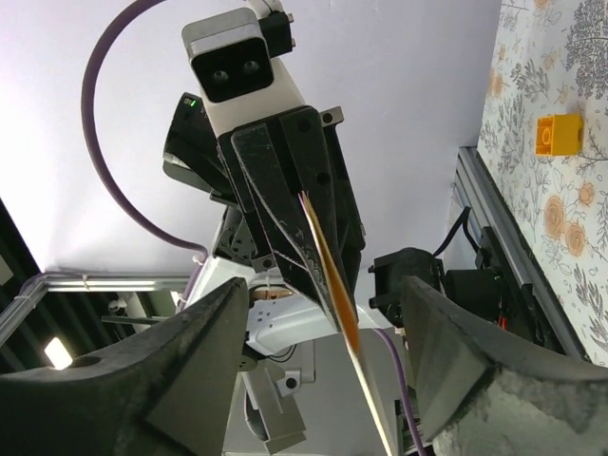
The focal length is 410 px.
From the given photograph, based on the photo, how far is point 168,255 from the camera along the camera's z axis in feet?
3.034

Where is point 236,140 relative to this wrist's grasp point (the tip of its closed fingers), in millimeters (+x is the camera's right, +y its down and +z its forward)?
(-45, -69, 86)

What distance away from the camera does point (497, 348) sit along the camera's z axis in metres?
0.077

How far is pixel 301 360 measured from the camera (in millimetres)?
896

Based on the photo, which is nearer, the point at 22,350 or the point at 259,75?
the point at 259,75

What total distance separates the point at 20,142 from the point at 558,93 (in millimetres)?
876

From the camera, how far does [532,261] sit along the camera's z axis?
15.88 inches

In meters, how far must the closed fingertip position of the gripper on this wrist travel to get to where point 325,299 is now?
0.060

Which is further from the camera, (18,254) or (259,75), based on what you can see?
(18,254)

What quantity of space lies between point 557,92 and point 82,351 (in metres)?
3.143

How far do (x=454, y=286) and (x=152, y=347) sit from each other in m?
0.436

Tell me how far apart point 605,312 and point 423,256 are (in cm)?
20.8

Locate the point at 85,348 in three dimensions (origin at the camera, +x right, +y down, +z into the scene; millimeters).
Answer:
(-1480, 816, 2837)

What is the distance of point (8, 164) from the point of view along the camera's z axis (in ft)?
2.716

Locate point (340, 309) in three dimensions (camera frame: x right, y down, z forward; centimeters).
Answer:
(1.7, 3.8, 19.2)

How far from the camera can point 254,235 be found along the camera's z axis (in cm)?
28.0

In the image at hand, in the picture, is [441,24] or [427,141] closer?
[441,24]

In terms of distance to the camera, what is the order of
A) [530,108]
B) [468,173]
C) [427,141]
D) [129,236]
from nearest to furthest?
[530,108]
[468,173]
[427,141]
[129,236]

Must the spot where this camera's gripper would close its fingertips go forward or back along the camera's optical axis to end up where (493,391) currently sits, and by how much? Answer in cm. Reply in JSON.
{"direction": "back", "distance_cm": 8.3}

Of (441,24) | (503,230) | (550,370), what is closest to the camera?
(550,370)

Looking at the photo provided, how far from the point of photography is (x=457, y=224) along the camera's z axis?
614 millimetres

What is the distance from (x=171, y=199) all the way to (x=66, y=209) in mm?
239

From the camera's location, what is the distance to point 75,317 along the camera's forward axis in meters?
2.772

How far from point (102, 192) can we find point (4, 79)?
0.794 feet

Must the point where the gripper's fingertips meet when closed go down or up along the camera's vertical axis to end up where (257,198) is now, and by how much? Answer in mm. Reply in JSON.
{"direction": "up", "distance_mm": 38}

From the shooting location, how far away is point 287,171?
0.784 feet

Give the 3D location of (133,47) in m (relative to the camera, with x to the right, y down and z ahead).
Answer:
(-0.266, -0.283, 0.657)
